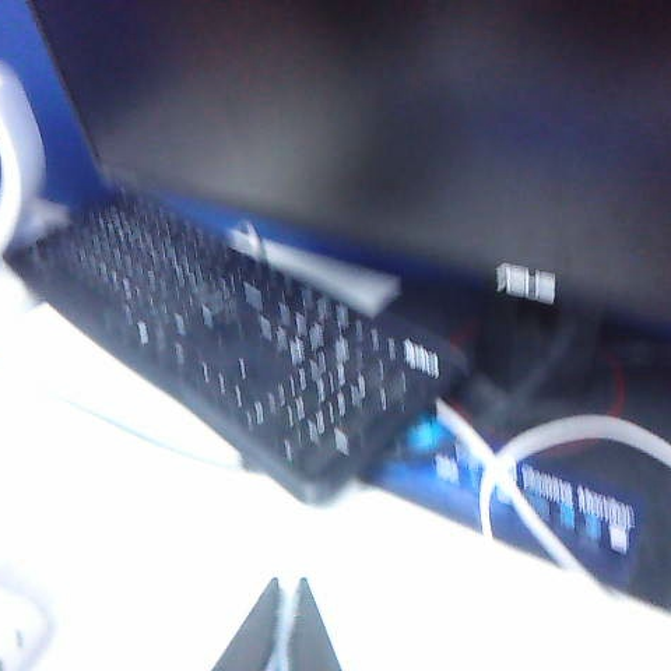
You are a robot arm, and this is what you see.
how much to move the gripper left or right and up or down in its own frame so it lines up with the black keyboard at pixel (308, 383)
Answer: Move 0.9 inches to the left and 6.8 inches down.
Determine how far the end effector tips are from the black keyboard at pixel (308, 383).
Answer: I'd put it at 13.2 inches.
